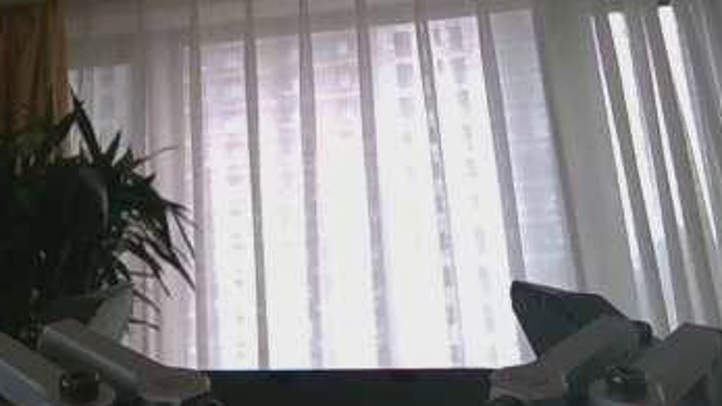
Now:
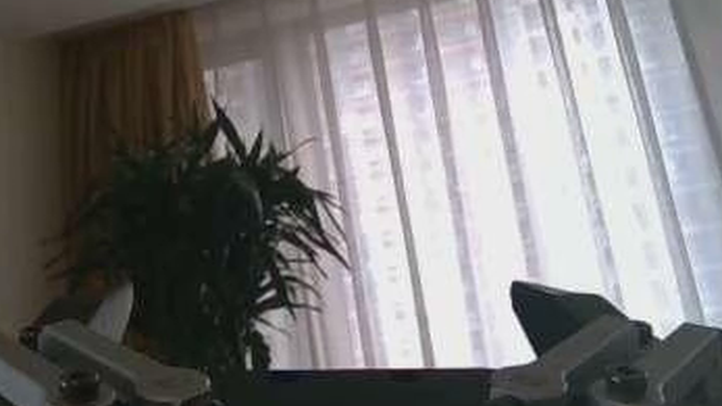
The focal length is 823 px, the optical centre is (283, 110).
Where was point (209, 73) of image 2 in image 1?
[74, 73]
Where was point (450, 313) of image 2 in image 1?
[292, 346]
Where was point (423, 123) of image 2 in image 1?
[288, 148]
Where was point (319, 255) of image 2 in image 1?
[163, 269]
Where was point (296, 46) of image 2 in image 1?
[170, 56]
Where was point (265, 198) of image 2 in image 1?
[113, 201]
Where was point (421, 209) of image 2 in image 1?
[276, 236]
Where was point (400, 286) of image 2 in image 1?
[245, 314]
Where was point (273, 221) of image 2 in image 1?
[119, 229]
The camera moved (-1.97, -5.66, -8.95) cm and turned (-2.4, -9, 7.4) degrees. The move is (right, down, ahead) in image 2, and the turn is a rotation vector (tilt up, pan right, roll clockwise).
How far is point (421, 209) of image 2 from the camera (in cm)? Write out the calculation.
In image 1: (276, 236)
Lens distortion: small
Corrected for the turn = (276, 236) rotated by (2.4, 9, -7.4) degrees = (420, 194)
Shift in y = 194 − 209 = -15 px
Pixels from centre = 194 − 110 = 84 px
Depth = (focal length × move down − pixels from centre × move ahead) / shift = (823 × (-5.66) − 84 × (-8.95)) / (-15) = (-4658.18 − (-751.8)) / (-15) = -3906.38 / (-15) = 260.4 cm
